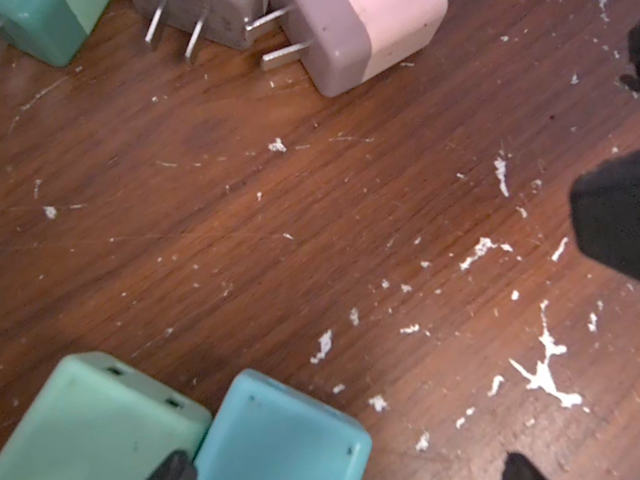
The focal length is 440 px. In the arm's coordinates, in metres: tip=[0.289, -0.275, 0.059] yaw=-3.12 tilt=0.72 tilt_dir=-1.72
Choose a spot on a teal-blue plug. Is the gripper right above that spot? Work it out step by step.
Teal-blue plug: pixel (277, 463)
Spot straight below the gripper: (332, 442)
Offset right in the image: about -0.014 m
Offset up in the image: about -0.004 m
Image right, in the arm's axes = (cos(yaw), sin(yaw)) = (cos(-3.12), sin(-3.12)) = (-1.000, -0.022)
Image up, in the arm's axes = (-sin(yaw), cos(yaw)) = (0.022, -1.000)
Move = offset right * image right + offset up * image up = -0.014 * (-1.000, -0.022) + (-0.004) * (0.022, -1.000) = (0.014, 0.004) m
Target = tip + move = (0.289, -0.275) + (0.014, 0.004) = (0.303, -0.271) m
Length of the move = sqrt(0.014^2 + 0.004^2) = 0.015 m
Lined up (within 0.02 m)? 0.015 < 0.02, so yes
